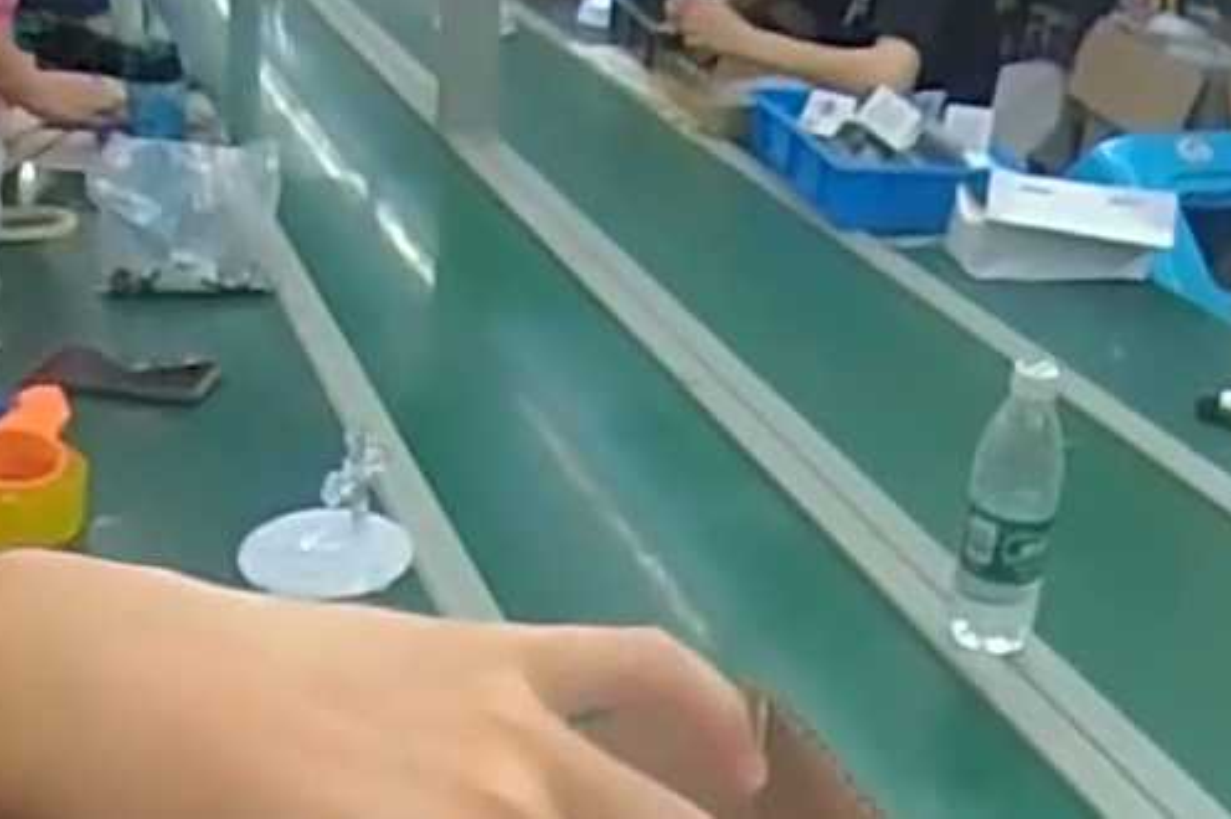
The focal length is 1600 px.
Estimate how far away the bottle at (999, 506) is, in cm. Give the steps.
Endpoints: (1037, 357), (989, 654)
Physical span ≈ 22.2 cm
Span in the image = √((1037 - 989)² + (654 - 357)²) = 301 px
Distance from the camera = focal length × physical span / span in the image = 1600 × 22.2 / 301 = 118.0 cm
